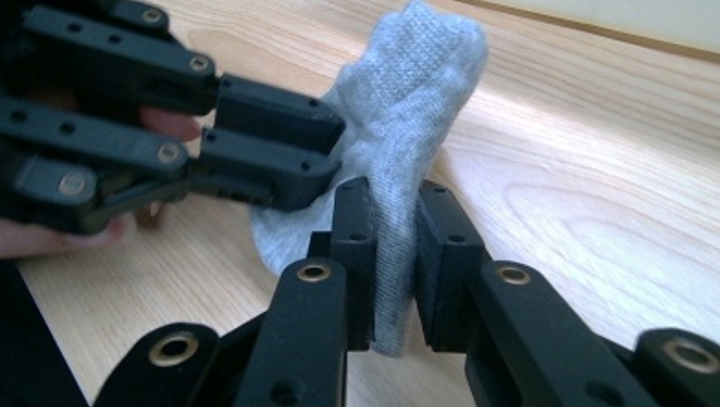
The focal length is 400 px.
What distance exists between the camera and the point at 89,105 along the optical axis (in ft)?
0.416

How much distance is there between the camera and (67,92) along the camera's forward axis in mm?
122

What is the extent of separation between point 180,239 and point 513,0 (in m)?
0.168

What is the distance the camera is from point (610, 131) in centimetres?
13.4

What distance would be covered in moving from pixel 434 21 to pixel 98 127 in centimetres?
8.5

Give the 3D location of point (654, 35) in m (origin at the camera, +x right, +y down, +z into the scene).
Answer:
(0.105, -0.060, 0.141)

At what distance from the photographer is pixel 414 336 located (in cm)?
11.6

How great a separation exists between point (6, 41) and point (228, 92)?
63mm

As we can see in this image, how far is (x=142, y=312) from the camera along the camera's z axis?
0.465 feet

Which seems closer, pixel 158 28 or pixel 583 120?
pixel 158 28

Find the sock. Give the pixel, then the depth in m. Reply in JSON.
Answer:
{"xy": [414, 79], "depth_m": 0.091}

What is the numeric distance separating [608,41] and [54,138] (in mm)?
186

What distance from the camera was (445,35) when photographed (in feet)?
0.282

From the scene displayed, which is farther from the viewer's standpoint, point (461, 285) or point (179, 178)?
point (179, 178)

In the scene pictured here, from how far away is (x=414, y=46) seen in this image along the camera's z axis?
89 millimetres

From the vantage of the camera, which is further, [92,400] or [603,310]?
[92,400]

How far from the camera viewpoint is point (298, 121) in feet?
0.361

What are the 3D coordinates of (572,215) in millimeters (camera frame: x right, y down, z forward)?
(65, 4, 123)
